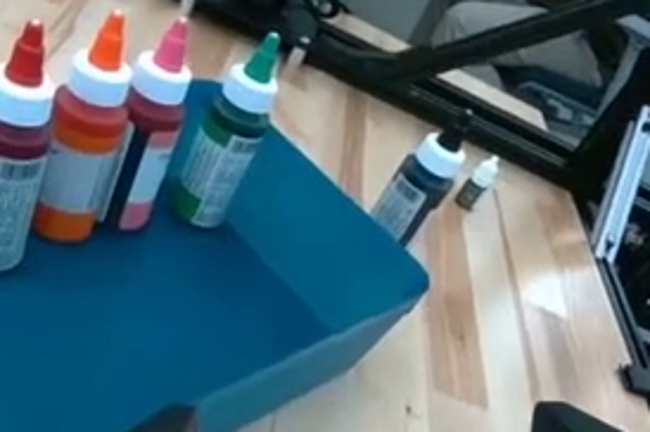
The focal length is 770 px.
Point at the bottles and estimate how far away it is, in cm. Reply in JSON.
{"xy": [96, 138], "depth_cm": 36.2}
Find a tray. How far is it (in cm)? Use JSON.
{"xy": [110, 338], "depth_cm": 37.3}
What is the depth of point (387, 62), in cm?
72.4
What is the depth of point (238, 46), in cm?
67.9
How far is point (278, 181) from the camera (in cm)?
45.3
